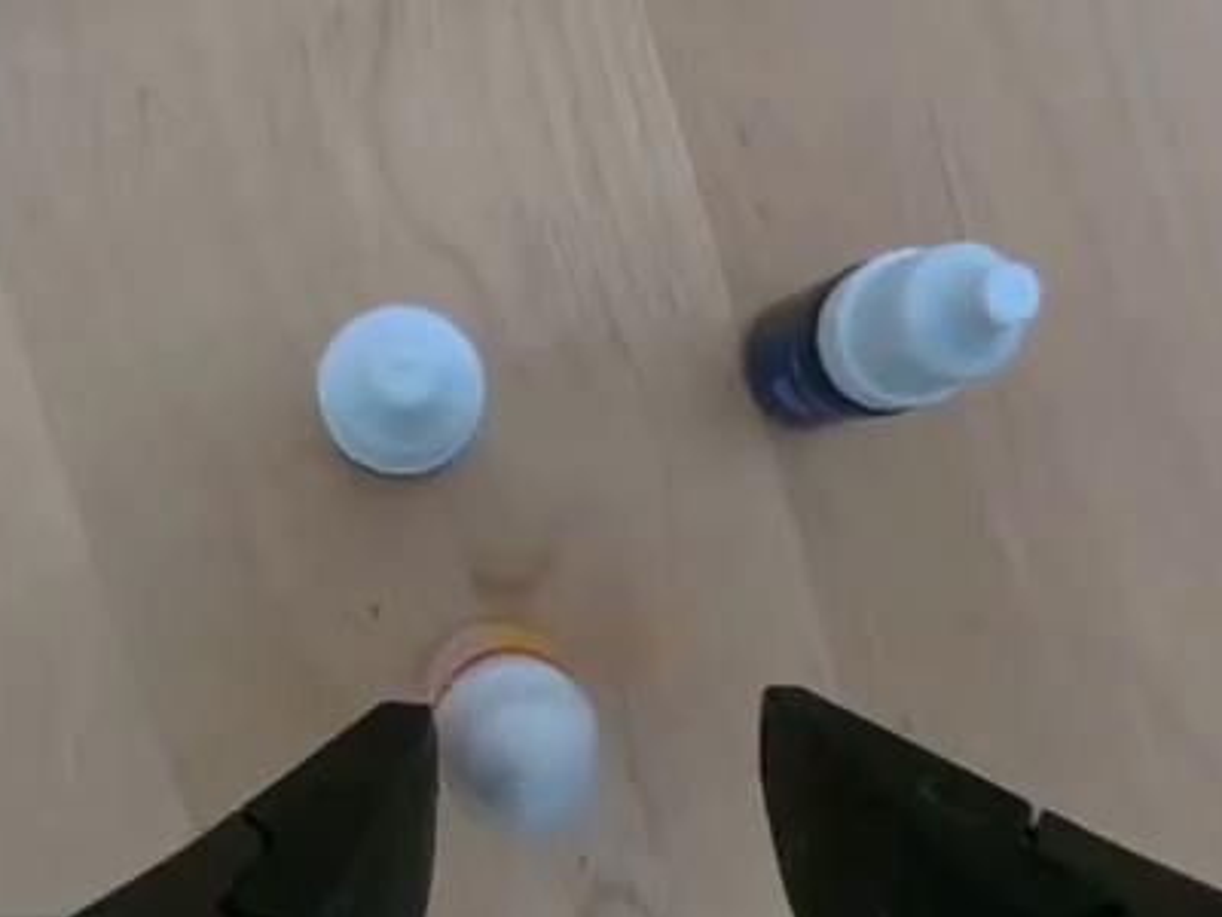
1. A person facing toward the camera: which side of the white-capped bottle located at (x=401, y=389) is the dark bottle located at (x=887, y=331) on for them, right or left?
left
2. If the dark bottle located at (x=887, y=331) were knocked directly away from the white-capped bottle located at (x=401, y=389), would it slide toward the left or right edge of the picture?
right
